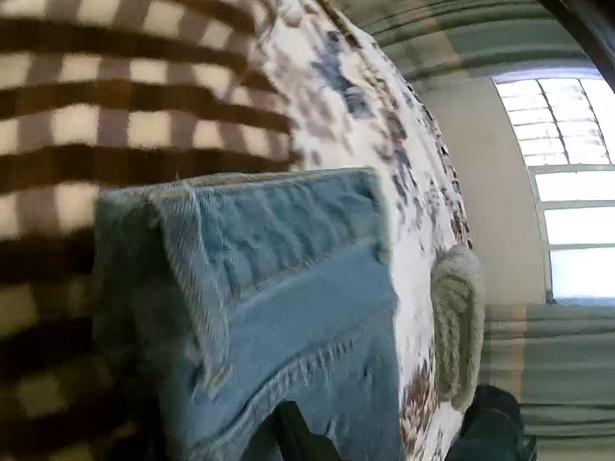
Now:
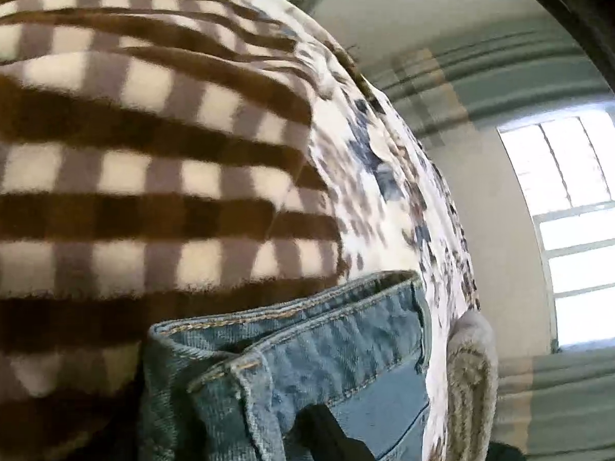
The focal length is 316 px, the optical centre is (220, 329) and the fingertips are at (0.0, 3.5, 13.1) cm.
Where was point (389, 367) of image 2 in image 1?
[344, 242]
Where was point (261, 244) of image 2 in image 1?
[204, 121]
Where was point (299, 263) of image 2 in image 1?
[244, 142]
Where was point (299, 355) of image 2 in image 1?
[250, 211]
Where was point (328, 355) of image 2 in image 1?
[282, 218]
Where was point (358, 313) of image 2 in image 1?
[309, 184]
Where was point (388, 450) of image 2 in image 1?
[352, 329]
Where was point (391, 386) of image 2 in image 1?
[351, 265]
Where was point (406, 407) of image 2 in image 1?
[369, 290]
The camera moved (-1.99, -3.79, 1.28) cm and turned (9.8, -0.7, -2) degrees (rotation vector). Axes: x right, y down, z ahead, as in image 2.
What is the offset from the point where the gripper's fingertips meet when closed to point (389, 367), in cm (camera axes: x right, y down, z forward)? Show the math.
Match in image 1: (344, 242)
Lens distortion: too large to triangulate
Depth: about 14.1 cm
Right of the camera: about 8.4 cm
Down from the camera: about 1.9 cm
Offset = (right, down, depth) - fingertips = (8.4, 1.9, 14.1) - (0.0, 3.5, 13.1) = (8.4, -1.6, 1.0) cm
Between the fingers? no
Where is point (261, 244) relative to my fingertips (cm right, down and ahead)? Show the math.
Match in image 1: (204, 121)
Lens distortion: too large to triangulate
Depth: about 12.1 cm
Right of the camera = (x - centre x) * depth / focal length = (261 - 220) * 12.1 / 316 = 1.6 cm
Down from the camera = (y - centre y) * depth / focal length = (244 - 329) * 12.1 / 316 = -3.3 cm
Offset = (right, down, depth) - fingertips = (1.6, -3.3, 12.1) - (0.0, 3.5, 13.1) = (1.6, -6.8, -1.0) cm
Between the fingers? no
